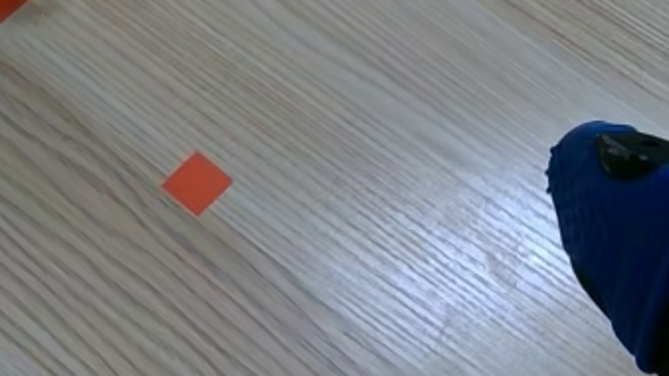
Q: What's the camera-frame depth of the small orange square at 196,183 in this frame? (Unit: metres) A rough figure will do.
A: 0.30
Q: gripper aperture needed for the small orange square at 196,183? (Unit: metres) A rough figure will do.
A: 0.02
